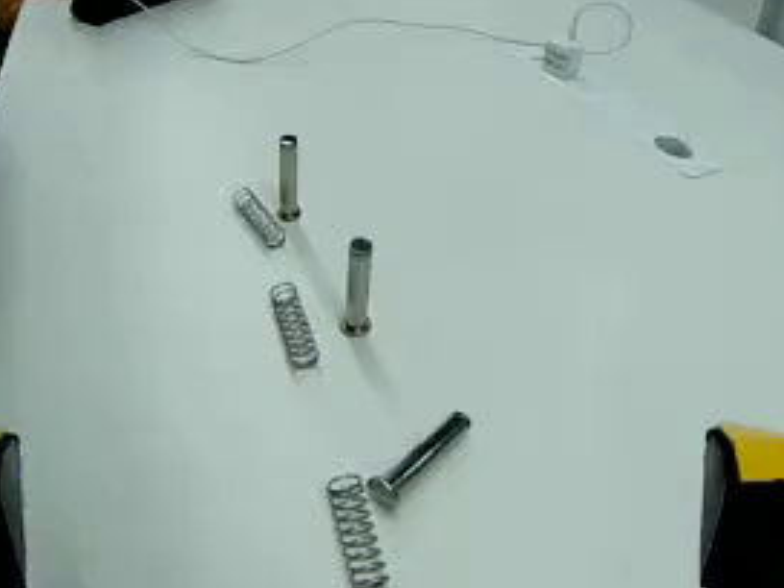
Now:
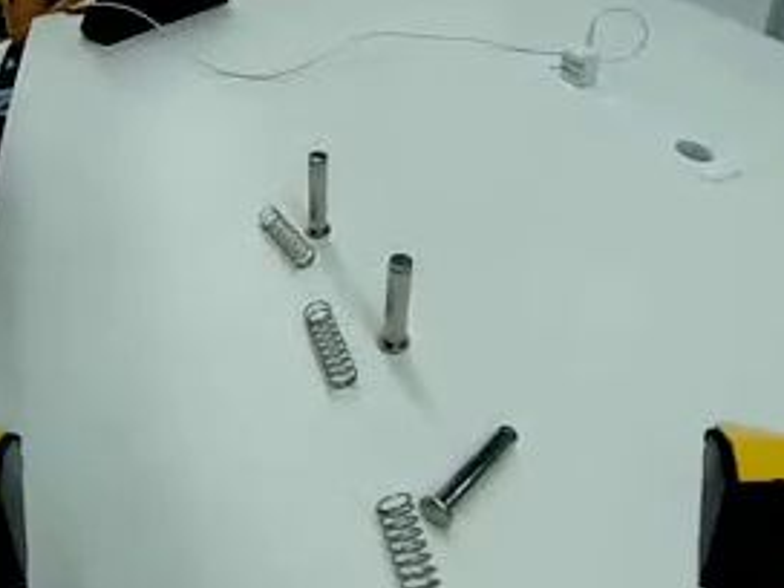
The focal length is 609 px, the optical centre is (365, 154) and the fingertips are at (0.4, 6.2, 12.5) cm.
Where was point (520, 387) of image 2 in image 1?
[481, 376]
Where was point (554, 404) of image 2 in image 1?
[517, 394]
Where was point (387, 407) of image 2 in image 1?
[346, 389]
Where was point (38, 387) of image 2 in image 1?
[12, 358]
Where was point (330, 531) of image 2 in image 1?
[286, 513]
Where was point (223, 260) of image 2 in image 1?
[198, 240]
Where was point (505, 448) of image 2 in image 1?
[458, 433]
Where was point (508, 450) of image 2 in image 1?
[460, 436]
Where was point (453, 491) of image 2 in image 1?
[402, 473]
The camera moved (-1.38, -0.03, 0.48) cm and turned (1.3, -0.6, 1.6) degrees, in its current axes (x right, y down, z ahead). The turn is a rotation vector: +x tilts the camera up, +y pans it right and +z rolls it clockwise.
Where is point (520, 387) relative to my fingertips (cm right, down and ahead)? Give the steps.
Match in image 1: (481, 376)
Lens distortion: too large to triangulate
Estimated depth ≈ 28.9 cm
Right of the camera ≈ 8.0 cm
Down from the camera ≈ 12.0 cm
Offset = (right, down, depth) - fingertips = (8.0, 12.0, 28.9) - (0.4, 6.2, 12.5) = (7.6, 5.8, 16.4) cm
Between the fingers? no
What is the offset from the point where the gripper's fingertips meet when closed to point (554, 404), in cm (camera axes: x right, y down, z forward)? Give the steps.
Match in image 1: (517, 394)
Lens distortion: too large to triangulate
Estimated depth ≈ 27.9 cm
Right of the camera ≈ 9.6 cm
Down from the camera ≈ 12.7 cm
Offset = (right, down, depth) - fingertips = (9.6, 12.7, 27.9) - (0.4, 6.2, 12.5) = (9.2, 6.5, 15.4) cm
Between the fingers? no
